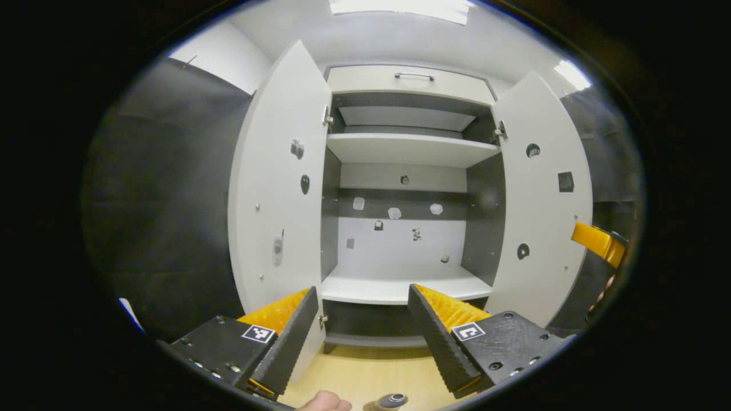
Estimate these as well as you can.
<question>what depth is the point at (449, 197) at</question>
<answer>Maybe 620 mm.</answer>
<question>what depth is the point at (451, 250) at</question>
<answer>Maybe 621 mm.</answer>
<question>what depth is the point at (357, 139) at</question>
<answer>Maybe 420 mm.</answer>
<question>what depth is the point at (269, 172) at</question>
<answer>Maybe 199 mm.</answer>
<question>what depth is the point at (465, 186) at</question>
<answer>Maybe 614 mm.</answer>
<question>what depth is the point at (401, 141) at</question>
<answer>Maybe 421 mm.</answer>
